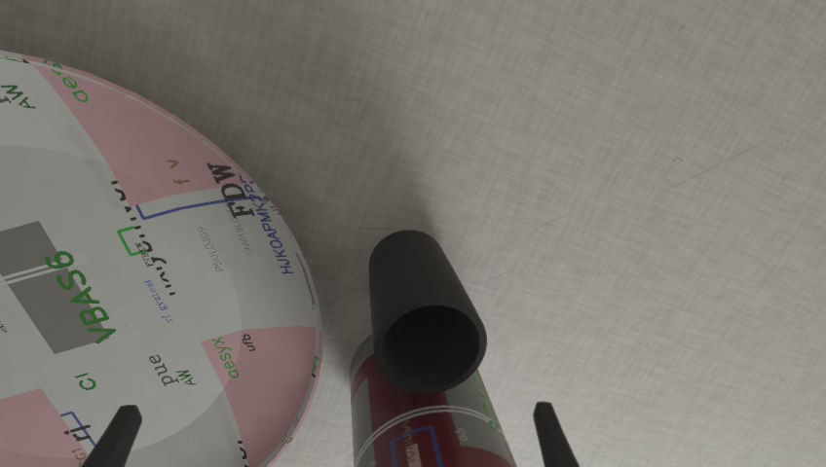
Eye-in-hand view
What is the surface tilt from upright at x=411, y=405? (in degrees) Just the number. 0
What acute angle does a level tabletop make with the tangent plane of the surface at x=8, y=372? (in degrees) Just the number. 0
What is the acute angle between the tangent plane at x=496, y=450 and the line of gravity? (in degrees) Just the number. 0
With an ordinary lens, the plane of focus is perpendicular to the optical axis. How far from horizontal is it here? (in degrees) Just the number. 25
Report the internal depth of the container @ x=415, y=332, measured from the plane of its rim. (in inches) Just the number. 2.1
